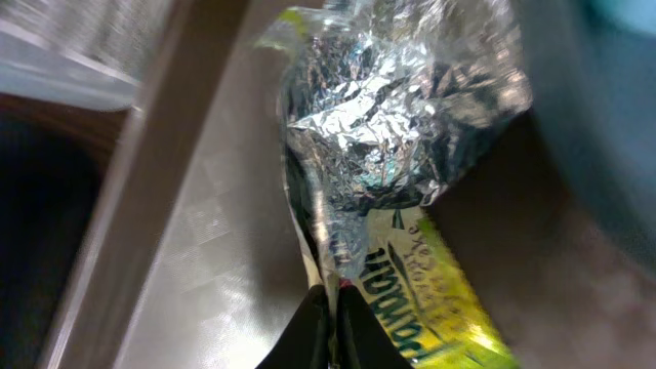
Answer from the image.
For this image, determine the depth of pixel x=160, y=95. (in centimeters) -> 10 cm.
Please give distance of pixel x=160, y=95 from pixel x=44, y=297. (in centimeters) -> 8 cm.
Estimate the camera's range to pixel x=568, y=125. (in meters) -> 0.10 m.
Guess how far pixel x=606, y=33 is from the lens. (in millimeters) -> 99 mm.
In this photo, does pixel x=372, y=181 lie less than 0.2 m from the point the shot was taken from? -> Yes.
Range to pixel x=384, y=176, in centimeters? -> 10 cm.
